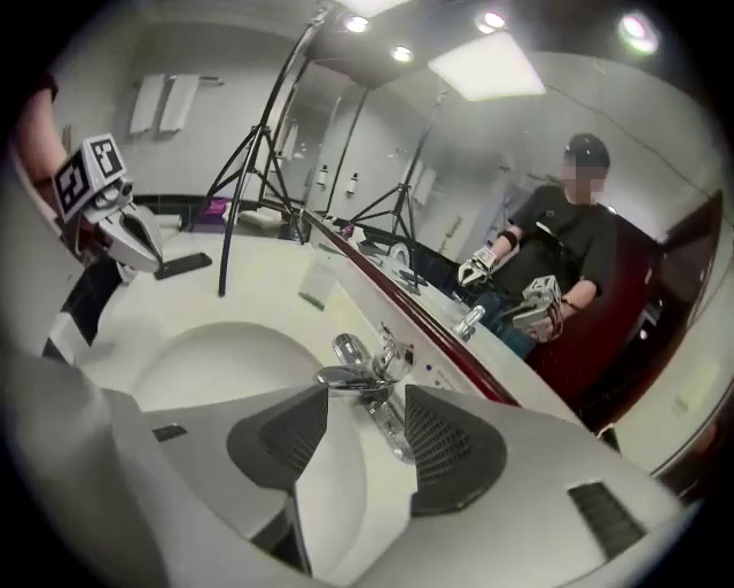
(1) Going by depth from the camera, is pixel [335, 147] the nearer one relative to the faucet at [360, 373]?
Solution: no
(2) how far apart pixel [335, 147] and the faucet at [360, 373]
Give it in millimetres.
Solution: approximately 1492 mm
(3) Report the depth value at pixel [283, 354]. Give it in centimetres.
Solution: approximately 33.6 cm
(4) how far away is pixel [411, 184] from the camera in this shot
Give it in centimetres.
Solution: approximately 142.2 cm
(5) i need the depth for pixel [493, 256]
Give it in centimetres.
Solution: approximately 64.1 cm
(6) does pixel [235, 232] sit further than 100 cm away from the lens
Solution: no
